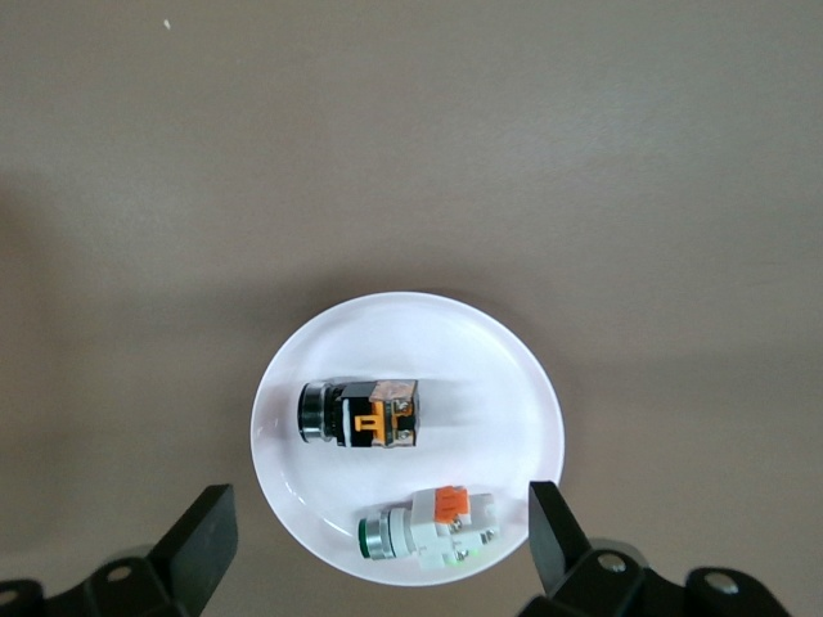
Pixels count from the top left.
In the photo, does the white plate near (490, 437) appear to the left of the hand?
No
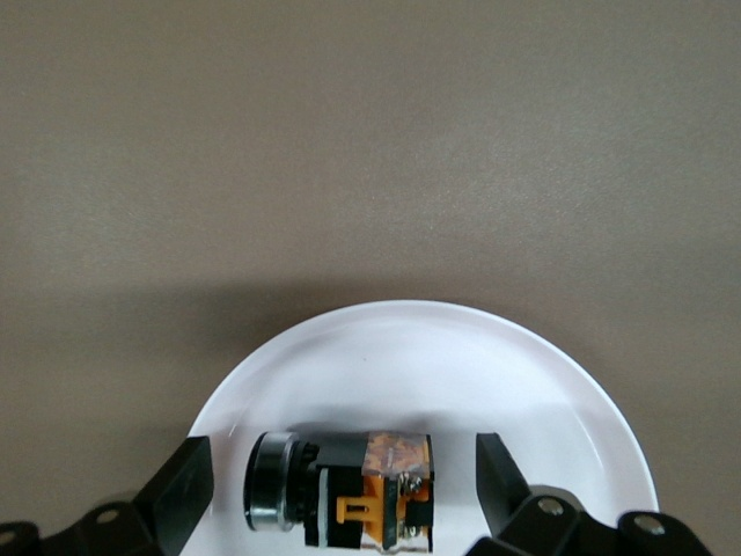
In the photo, does the white plate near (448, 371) appear to the left of the hand?
No
